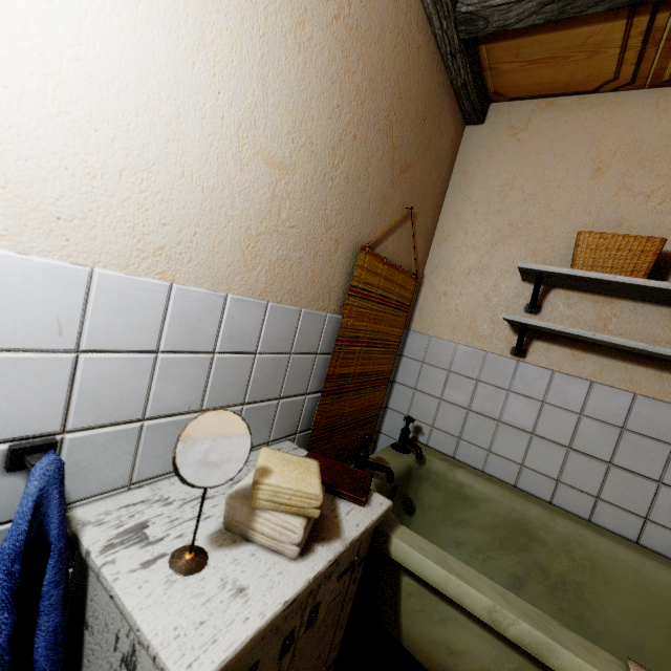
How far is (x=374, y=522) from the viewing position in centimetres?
106

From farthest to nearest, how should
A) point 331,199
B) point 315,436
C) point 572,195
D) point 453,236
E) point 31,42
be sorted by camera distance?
point 453,236 → point 572,195 → point 315,436 → point 331,199 → point 31,42

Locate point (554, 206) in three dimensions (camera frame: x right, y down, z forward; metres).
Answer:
(1.20, -0.71, 1.84)

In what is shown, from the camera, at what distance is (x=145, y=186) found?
0.74 metres

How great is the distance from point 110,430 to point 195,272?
17.4 inches

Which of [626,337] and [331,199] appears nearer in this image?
[331,199]

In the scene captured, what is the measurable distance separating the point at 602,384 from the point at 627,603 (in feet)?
3.16

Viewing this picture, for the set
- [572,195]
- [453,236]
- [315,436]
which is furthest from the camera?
[453,236]

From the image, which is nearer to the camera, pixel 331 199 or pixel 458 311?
pixel 331 199

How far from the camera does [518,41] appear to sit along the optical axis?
5.21 ft

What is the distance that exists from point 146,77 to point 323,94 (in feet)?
1.92

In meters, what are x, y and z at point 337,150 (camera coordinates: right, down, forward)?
(0.01, -0.67, 1.21)

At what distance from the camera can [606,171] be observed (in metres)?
1.73

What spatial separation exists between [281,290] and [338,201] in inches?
16.8

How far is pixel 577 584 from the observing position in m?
1.58

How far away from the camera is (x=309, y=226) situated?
1201mm

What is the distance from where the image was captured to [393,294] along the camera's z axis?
6.10 ft

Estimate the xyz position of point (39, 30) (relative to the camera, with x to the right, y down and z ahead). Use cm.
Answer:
(-48, -50, 55)

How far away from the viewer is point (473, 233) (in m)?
2.06

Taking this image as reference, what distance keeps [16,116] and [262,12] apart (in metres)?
0.64

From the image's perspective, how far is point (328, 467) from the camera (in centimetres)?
124

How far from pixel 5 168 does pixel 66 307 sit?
25 cm
